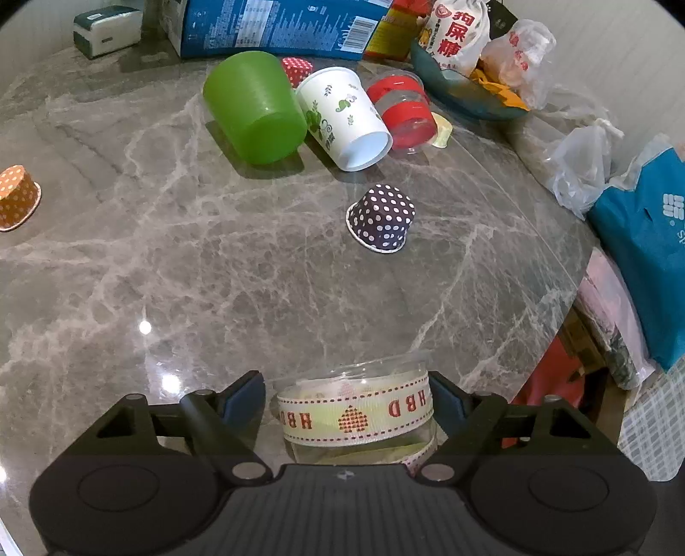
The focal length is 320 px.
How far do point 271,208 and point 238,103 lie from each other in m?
0.084

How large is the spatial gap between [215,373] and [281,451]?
5.2cm

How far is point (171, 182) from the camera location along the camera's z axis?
19.4cm

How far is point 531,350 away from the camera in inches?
9.74

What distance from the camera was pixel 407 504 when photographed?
0.050 meters

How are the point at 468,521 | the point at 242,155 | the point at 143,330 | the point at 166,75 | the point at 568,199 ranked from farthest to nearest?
the point at 568,199 → the point at 166,75 → the point at 242,155 → the point at 143,330 → the point at 468,521

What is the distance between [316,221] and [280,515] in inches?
7.87

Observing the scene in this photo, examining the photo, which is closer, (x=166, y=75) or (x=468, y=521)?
(x=468, y=521)

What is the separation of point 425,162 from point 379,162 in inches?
2.67

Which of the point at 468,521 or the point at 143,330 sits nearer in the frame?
the point at 468,521

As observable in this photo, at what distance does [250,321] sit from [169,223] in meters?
0.087

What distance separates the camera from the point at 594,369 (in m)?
0.523

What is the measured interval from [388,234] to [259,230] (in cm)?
8.8

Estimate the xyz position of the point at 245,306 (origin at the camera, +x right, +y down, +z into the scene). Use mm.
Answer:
(-55, 1, 175)

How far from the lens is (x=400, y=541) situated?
4.1 cm

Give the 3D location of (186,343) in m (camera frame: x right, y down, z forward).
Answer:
(-0.082, 0.021, 0.153)

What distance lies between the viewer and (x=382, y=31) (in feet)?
1.375

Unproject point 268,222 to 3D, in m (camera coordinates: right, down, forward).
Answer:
(-0.050, -0.055, 0.207)

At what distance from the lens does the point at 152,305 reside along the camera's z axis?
0.154 meters

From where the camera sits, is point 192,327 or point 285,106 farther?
point 285,106

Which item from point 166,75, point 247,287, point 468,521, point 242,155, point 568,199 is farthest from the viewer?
point 568,199

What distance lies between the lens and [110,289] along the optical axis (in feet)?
0.484

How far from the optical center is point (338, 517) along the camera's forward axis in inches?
1.85
